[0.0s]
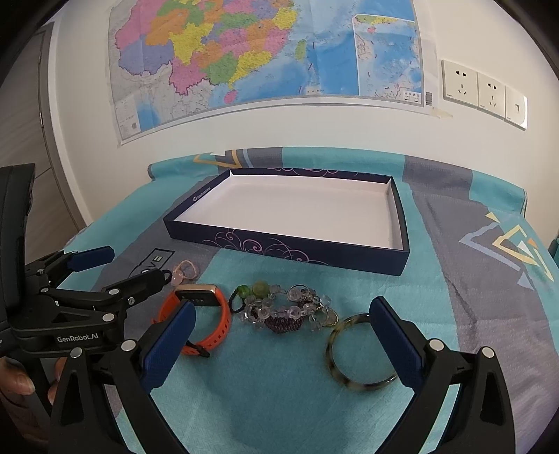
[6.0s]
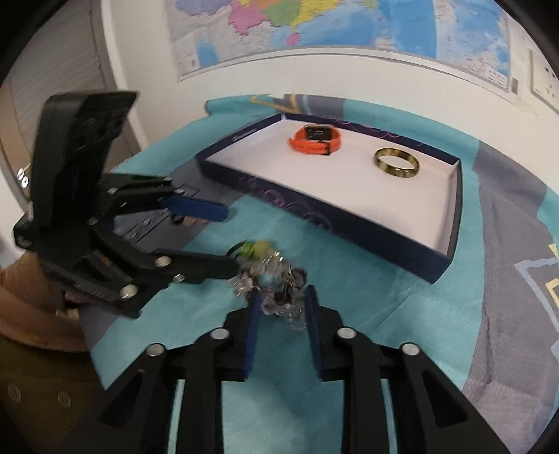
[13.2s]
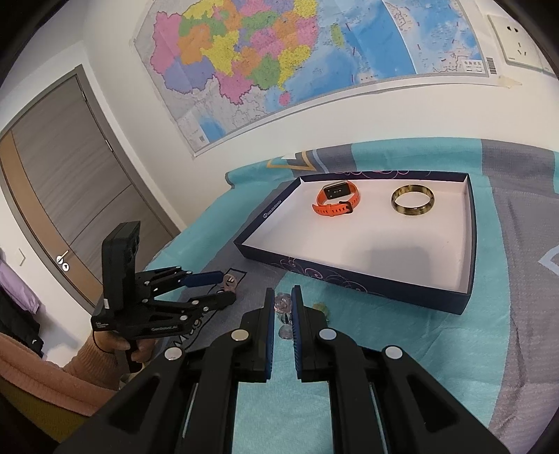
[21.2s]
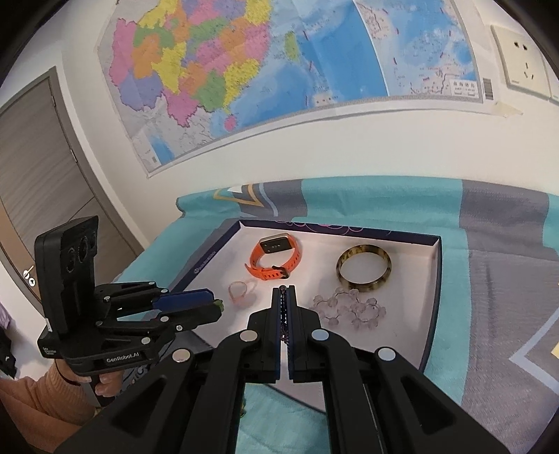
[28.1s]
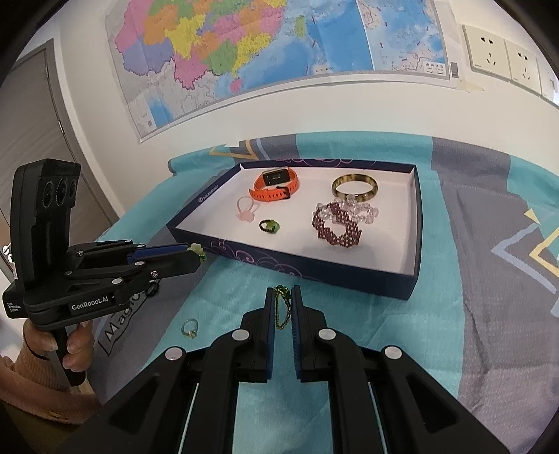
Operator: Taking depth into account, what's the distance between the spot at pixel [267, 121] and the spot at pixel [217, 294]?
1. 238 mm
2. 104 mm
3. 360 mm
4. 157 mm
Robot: 3.
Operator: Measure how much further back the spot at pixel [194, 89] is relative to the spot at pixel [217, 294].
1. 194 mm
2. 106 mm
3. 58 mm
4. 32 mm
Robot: 1.
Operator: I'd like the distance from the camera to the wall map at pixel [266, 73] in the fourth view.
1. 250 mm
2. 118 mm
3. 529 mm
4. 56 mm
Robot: 1.
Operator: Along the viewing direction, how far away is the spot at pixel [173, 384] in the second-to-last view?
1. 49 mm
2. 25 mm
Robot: 1.
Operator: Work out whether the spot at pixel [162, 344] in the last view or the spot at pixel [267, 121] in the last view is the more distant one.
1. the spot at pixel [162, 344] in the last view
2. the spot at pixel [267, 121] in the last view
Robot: 2.
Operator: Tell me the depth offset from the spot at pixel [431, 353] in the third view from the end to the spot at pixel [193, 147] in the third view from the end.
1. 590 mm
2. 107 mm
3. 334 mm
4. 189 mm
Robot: 1.
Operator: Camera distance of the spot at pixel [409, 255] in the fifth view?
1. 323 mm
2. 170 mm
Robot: 2.
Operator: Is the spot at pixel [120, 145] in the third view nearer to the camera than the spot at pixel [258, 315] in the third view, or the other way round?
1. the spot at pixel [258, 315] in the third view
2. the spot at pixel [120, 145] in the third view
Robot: 1.
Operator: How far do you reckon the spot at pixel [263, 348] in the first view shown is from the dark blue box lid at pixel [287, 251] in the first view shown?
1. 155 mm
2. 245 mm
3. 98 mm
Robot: 3.
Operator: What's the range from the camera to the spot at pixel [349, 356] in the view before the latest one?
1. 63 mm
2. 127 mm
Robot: 1.
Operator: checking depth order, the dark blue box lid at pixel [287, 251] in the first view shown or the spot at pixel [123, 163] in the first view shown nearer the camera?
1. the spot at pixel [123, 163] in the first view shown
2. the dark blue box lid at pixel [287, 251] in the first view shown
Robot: 2.
